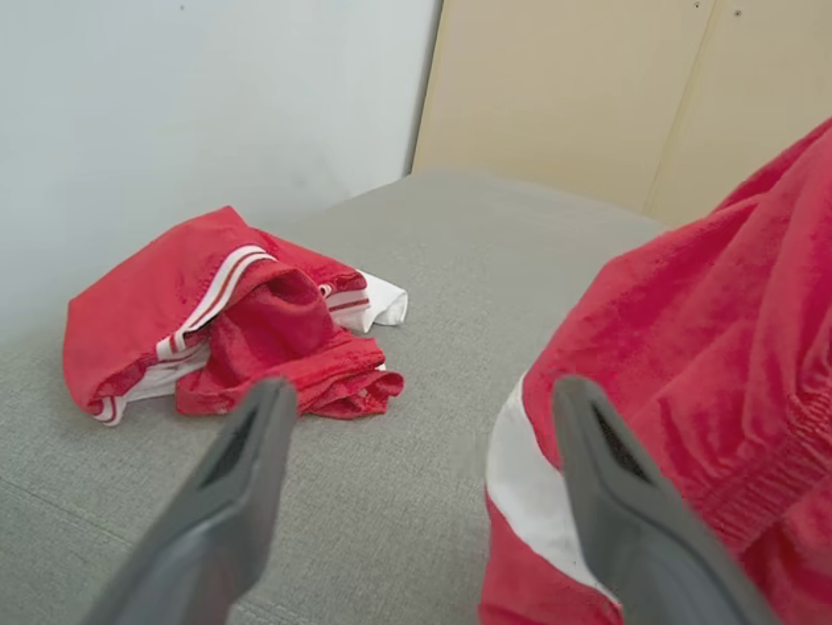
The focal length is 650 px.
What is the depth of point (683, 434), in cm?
17.9
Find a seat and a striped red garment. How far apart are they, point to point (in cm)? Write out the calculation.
Seat: pixel (381, 583), depth: about 33.3 cm
Striped red garment: pixel (222, 320), depth: about 40.1 cm
Offset across the image: about 17.2 cm
Depth offset = 40.1 - 33.3 = 6.8 cm
Distance = sqrt(offset across the image^2 + depth offset^2) = sqrt(17.2^2 + 6.8^2) = 18.5 cm
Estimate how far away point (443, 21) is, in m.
1.418
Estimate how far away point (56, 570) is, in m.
0.347
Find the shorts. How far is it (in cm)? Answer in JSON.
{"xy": [750, 371], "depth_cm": 17.2}
